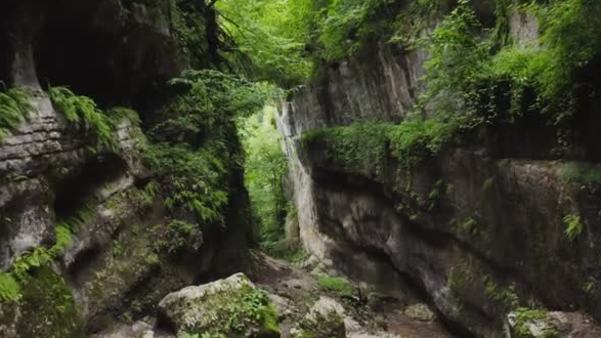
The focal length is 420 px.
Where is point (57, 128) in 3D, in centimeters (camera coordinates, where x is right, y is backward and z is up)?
(-385, -668, 64)

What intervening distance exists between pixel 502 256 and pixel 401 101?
631 cm

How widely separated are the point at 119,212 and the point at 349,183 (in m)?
8.86

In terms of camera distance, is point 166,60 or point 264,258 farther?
point 264,258

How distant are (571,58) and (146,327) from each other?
797 cm

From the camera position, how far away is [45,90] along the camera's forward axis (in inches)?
281

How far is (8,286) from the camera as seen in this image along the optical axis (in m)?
5.18

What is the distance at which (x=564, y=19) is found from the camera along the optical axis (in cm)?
569

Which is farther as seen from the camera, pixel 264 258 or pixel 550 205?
pixel 264 258

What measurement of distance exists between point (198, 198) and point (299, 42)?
10.1 metres

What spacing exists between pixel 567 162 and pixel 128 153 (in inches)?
321

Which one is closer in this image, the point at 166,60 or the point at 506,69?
the point at 506,69

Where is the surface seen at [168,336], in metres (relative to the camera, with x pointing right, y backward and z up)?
(-2.17, -6.91, -2.76)

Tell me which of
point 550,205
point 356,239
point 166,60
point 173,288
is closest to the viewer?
point 550,205

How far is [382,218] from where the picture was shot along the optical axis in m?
13.3

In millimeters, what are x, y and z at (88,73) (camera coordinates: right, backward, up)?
(-4671, -9273, 2109)

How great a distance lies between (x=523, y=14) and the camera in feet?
27.4

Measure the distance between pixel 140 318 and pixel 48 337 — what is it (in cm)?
218

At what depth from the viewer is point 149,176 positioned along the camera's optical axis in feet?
30.5

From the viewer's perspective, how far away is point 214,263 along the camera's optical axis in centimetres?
1106

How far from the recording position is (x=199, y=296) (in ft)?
23.7

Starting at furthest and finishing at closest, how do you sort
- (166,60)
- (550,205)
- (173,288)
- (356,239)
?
(356,239), (166,60), (173,288), (550,205)

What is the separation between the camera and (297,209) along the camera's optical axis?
2256cm
